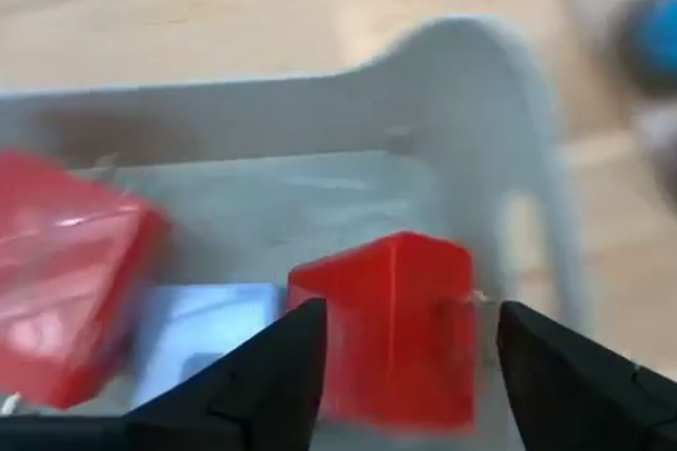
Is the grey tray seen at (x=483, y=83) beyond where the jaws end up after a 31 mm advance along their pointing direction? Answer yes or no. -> yes
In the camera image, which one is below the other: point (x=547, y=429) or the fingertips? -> point (x=547, y=429)
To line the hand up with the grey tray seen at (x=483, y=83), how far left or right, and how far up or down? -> right by 22 mm, up by 48 mm
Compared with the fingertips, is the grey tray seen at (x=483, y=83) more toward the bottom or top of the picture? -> top
